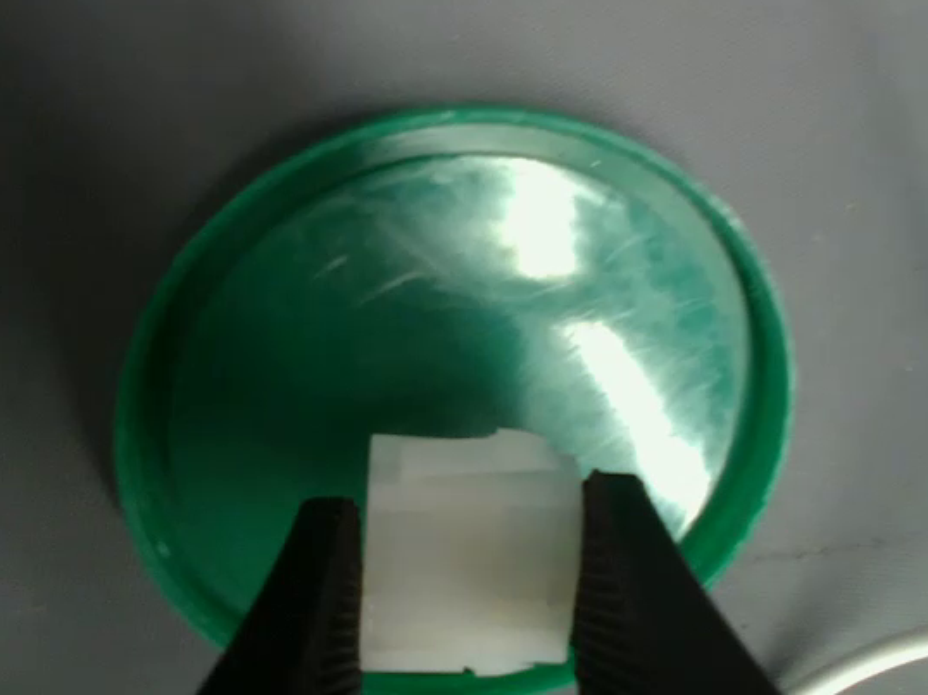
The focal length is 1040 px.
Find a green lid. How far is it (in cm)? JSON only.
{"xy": [454, 385], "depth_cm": 13.1}
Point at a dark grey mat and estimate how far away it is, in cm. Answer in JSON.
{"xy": [42, 76], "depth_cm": 11.6}
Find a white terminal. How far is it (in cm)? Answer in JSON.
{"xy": [464, 547], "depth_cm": 11.4}
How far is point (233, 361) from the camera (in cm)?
12.8
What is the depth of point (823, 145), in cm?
12.8
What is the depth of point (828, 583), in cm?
15.4
